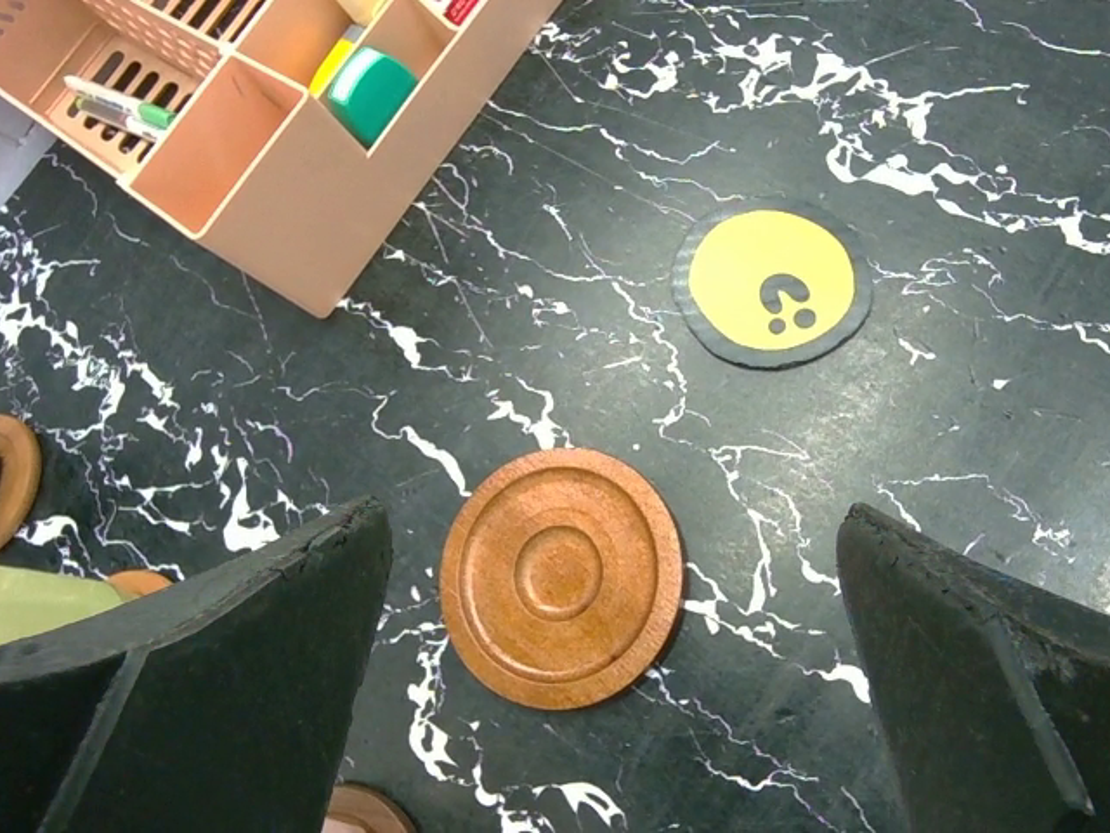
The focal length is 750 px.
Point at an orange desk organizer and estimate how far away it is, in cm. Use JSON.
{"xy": [261, 181], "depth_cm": 33.5}
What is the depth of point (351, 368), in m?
0.39
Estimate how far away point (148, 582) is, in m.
0.38
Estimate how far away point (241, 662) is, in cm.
9.2
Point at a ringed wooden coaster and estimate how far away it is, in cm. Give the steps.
Position in the image: (562, 550)
Endpoints: (561, 450), (561, 708)
Apparent span = 708 - 450 = 258 px
Physical span ≈ 10.7 cm
Depth = focal length * physical span / apparent span = 750 * 10.7 / 258 = 31.1 cm
